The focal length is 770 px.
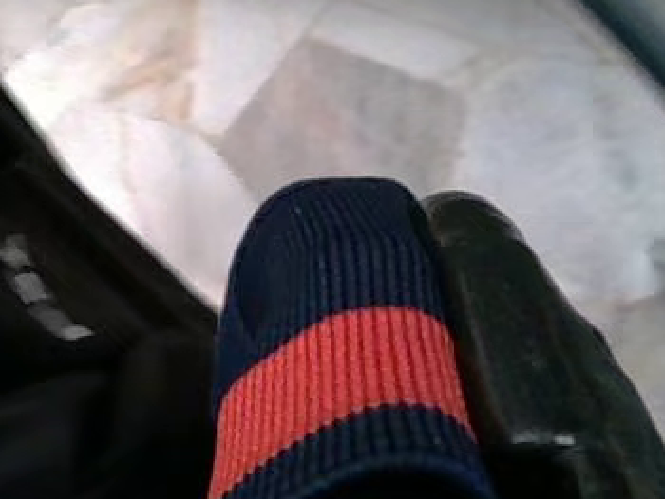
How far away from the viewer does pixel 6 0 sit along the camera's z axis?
99.6 cm

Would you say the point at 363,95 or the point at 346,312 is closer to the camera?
the point at 346,312

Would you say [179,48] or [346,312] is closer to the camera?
[346,312]

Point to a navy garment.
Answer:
(325,376)

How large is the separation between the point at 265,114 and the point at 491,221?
841 millimetres

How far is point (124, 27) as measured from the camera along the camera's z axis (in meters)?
0.964

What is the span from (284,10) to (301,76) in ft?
0.350

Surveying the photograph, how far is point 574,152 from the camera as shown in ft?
2.843

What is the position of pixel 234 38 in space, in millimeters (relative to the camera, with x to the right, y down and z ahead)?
(-123, -263, 947)

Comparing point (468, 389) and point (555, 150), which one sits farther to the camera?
point (555, 150)

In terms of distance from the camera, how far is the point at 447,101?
900 millimetres

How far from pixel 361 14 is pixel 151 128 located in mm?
301

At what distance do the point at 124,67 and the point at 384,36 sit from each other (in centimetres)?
32.5

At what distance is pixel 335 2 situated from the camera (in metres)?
0.968

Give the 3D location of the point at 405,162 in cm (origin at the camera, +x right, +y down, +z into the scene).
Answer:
(8.1, -9.8, 86.8)

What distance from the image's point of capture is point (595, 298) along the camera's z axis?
31.37 inches

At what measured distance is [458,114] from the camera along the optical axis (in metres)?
0.893

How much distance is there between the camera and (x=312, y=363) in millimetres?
61
